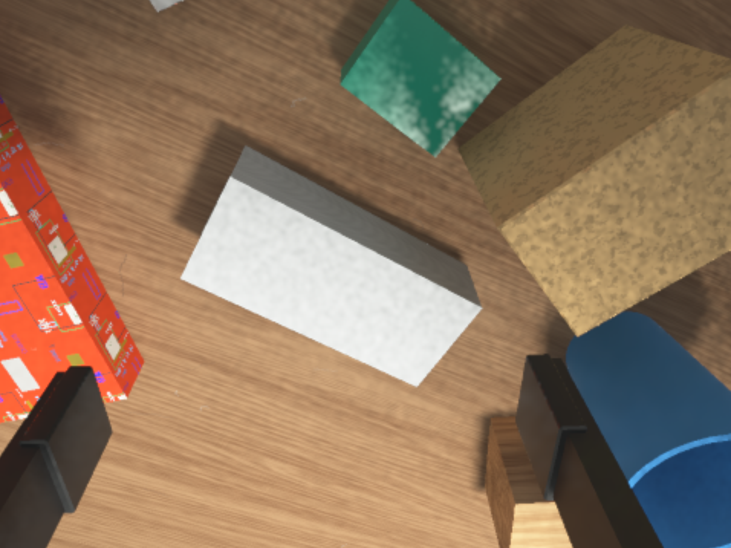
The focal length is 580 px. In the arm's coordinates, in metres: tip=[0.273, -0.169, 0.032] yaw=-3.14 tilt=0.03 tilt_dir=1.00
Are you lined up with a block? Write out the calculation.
Block: pixel (331, 271)
Going straight down, the gripper lands at: (324, 243)
Offset right in the picture ~ 0.002 m
Offset up in the picture ~ -0.012 m
Picture right, in the arm's axes = (cos(yaw), sin(yaw)) = (cos(-3.14), sin(-3.14)) = (-1.000, -0.002)
Picture up, in the arm's axes = (-sin(yaw), cos(yaw)) = (0.002, -1.000)
Move = offset right * picture right + offset up * picture up = 0.002 * (-1.000, -0.002) + (-0.012) * (0.002, -1.000) = (-0.002, 0.012) m
New position = tip + move = (0.273, -0.169) + (-0.002, 0.012) = (0.271, -0.157) m
Length of the move = sqrt((-0.002)**2 + 0.012**2) = 0.012 m
Lined up (within 0.02 m)? 0.012 < 0.02, so yes
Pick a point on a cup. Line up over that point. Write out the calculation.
Cup: pixel (676, 415)
Going straight down, the gripper lands at: (324, 243)
Offset right in the picture ~ 0.128 m
Offset up in the picture ~ -0.050 m
Picture right, in the arm's axes = (cos(yaw), sin(yaw)) = (cos(-3.14), sin(-3.14)) = (-1.000, -0.002)
Picture up, in the arm's axes = (-sin(yaw), cos(yaw)) = (0.002, -1.000)
Move = offset right * picture right + offset up * picture up = 0.128 * (-1.000, -0.002) + (-0.050) * (0.002, -1.000) = (-0.128, 0.050) m
New position = tip + move = (0.273, -0.169) + (-0.128, 0.050) = (0.145, -0.119) m
Length of the move = sqrt((-0.128)**2 + 0.050**2) = 0.137 m
Lined up before moving (within 0.02 m)? 0.137 >= 0.02, so no
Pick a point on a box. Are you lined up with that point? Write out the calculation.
Box: pixel (630, 173)
Going straight down, the gripper lands at: (324, 243)
Offset right in the picture ~ 0.089 m
Offset up in the picture ~ 0.042 m
Picture right, in the arm's axes = (cos(yaw), sin(yaw)) = (cos(-3.14), sin(-3.14)) = (-1.000, -0.002)
Picture up, in the arm's axes = (-sin(yaw), cos(yaw)) = (0.002, -1.000)
Move = offset right * picture right + offset up * picture up = 0.089 * (-1.000, -0.002) + 0.042 * (0.002, -1.000) = (-0.089, -0.042) m
New position = tip + move = (0.273, -0.169) + (-0.089, -0.042) = (0.184, -0.211) m
Length of the move = sqrt((-0.089)**2 + (-0.042)**2) = 0.098 m
Lined up (within 0.02 m)? 0.098 >= 0.02, so no
